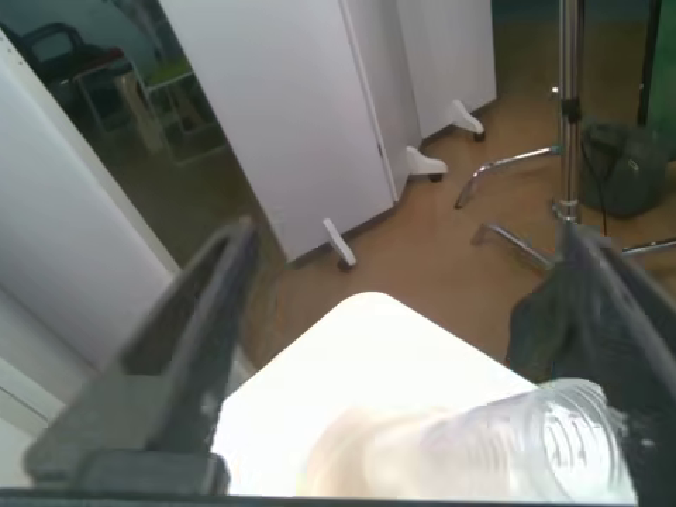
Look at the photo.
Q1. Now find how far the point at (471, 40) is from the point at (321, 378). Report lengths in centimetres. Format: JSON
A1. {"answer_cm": 170.1}

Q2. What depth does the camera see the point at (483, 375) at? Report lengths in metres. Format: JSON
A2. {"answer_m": 0.256}

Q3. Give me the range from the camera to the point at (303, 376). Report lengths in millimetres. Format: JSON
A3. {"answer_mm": 296}

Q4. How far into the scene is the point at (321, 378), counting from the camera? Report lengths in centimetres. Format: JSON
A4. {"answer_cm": 29.1}

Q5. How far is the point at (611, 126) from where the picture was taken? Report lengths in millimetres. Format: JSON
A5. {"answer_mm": 1192}

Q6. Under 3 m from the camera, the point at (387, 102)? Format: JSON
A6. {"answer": true}

